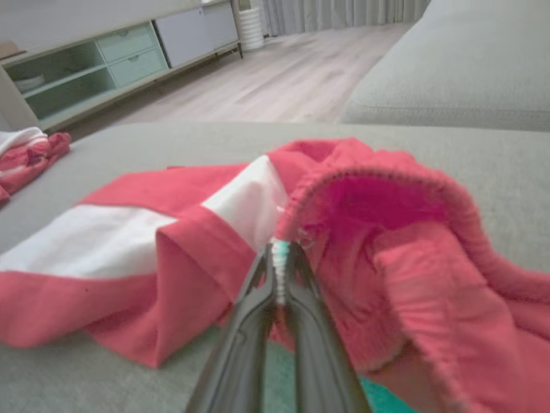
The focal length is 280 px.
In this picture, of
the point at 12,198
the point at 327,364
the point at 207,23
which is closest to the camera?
the point at 327,364

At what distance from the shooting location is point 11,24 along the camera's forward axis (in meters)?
1.62

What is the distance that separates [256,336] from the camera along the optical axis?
0.218 ft

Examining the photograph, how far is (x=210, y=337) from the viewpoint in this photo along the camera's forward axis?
0.13 m

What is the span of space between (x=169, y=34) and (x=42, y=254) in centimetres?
243.6

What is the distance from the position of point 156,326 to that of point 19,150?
39.9cm

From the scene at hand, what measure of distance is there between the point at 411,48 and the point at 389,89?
20.8 centimetres

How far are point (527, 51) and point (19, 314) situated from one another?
65.1cm

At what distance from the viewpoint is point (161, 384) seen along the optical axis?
0.384ft

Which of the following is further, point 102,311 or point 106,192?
point 106,192

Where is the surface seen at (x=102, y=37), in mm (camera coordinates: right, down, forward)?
(-1047, -1026, 1769)

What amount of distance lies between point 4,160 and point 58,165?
0.199 ft

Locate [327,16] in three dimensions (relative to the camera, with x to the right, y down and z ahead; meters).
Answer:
(0.581, -2.093, 3.257)

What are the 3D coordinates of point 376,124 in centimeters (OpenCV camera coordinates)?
(16.0, -12.9, 45.4)

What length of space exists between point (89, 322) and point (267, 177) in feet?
0.36

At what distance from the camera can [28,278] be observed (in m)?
0.14

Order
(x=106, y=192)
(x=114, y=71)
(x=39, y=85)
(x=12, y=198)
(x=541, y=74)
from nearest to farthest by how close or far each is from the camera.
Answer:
(x=106, y=192), (x=12, y=198), (x=541, y=74), (x=39, y=85), (x=114, y=71)

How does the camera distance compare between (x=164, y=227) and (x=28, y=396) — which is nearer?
(x=164, y=227)

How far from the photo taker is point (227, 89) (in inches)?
80.89

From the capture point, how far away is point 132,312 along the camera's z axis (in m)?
0.13

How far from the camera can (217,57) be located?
10.047 feet

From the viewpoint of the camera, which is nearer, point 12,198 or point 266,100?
point 12,198

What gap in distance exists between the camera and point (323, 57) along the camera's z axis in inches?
89.24
